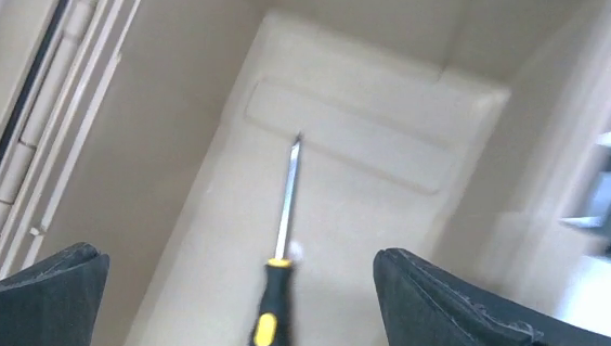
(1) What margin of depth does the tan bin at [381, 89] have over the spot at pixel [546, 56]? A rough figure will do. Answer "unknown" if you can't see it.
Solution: 10 centimeters
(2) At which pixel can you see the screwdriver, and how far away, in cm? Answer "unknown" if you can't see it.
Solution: [272, 306], 35 centimeters
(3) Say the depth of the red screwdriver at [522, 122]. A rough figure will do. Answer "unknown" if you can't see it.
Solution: unknown
